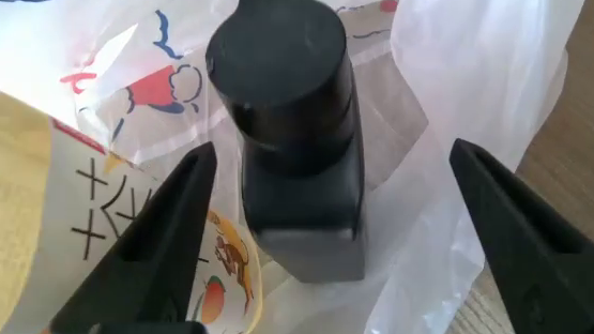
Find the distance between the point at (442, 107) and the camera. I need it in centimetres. Maybe 16.5 centimetres.
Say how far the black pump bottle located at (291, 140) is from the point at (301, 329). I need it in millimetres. Roughly 101 millimetres.
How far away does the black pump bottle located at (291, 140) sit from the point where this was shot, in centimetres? That's 8.2 centimetres.
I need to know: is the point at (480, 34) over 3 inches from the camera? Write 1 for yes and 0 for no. 1
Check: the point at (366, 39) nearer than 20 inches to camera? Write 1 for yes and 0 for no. 1
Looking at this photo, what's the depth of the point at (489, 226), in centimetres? About 9.9 centimetres.
